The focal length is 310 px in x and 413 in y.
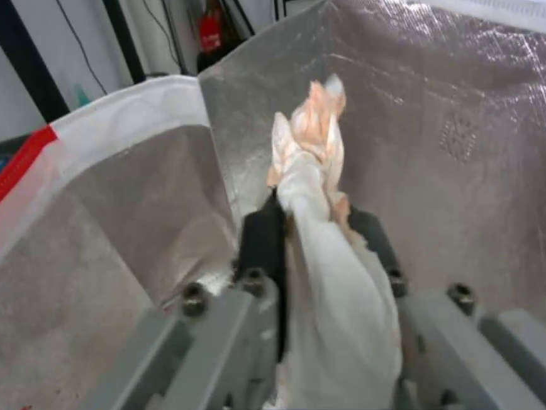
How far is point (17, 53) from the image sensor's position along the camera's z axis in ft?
2.146

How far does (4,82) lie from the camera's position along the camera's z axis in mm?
711

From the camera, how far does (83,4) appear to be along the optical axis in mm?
1026

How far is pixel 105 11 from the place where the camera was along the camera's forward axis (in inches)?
44.55

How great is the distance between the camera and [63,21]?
915 mm

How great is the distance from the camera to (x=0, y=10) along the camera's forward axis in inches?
24.07

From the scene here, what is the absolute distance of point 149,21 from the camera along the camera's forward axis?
1.522 meters

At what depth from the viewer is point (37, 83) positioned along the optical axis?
69.4 centimetres

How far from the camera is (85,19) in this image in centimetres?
103.5
